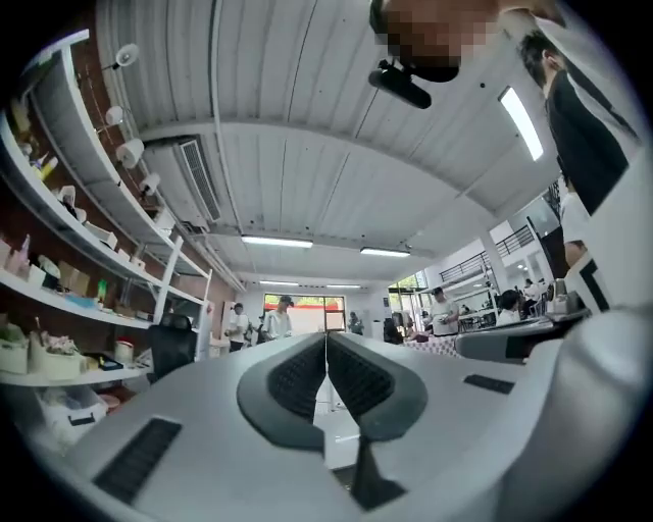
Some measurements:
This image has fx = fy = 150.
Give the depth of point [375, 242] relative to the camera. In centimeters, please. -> About 331.8 cm.
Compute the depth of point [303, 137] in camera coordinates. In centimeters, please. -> About 120.1 cm.
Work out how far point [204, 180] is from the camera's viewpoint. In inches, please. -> About 57.9 in.
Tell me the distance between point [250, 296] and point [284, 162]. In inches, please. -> About 188.0 in.
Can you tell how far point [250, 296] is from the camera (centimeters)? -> About 513.2 cm.
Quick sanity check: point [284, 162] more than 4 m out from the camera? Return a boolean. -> False
